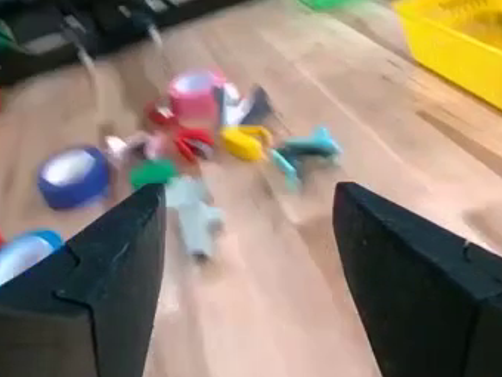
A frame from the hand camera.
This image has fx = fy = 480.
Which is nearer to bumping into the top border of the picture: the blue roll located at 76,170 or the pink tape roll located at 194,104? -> the pink tape roll
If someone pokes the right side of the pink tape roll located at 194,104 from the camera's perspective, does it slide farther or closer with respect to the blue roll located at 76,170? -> closer
